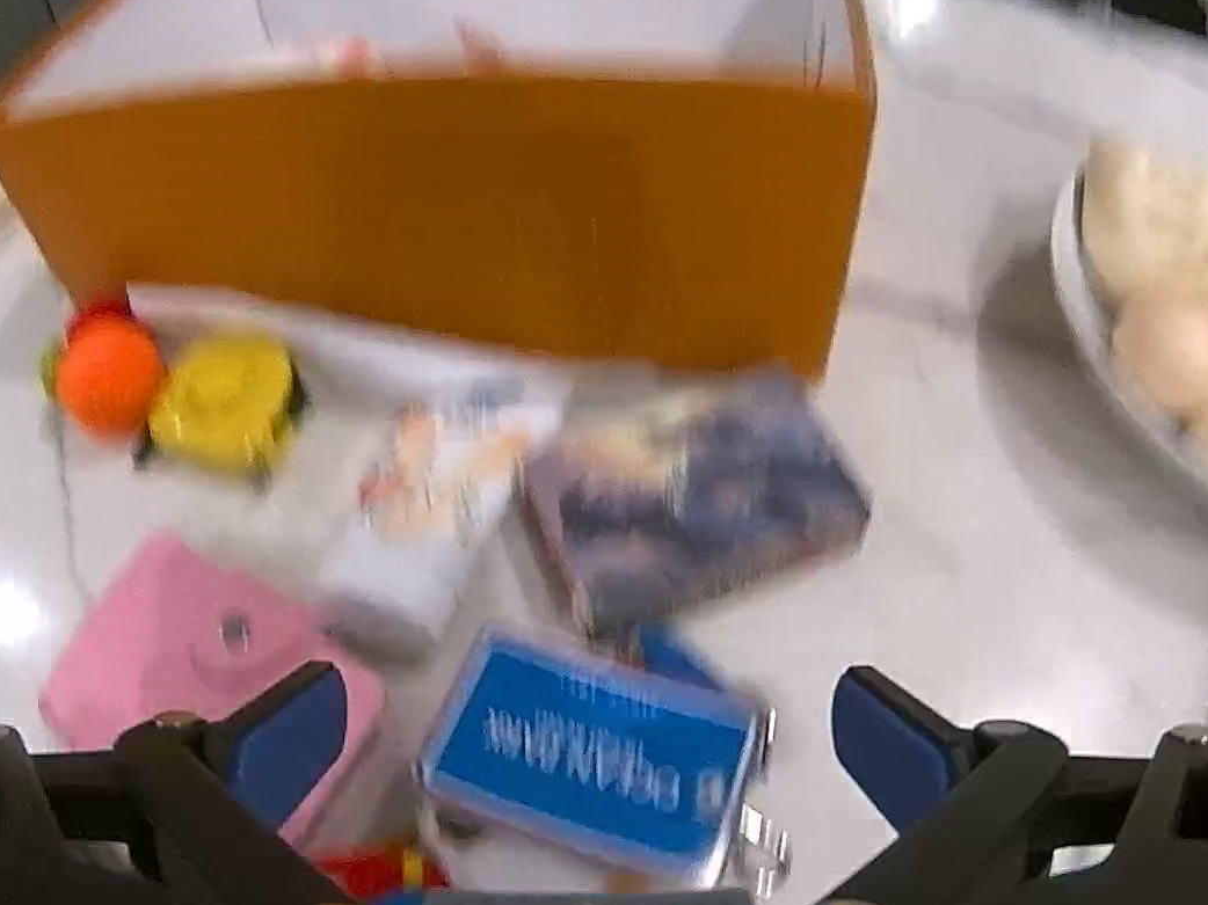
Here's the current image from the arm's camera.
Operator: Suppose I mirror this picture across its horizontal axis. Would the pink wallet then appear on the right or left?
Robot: left
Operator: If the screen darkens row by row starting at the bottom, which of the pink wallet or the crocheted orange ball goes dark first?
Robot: the pink wallet
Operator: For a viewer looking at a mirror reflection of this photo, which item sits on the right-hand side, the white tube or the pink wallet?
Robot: the pink wallet
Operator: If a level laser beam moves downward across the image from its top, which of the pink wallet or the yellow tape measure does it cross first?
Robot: the yellow tape measure
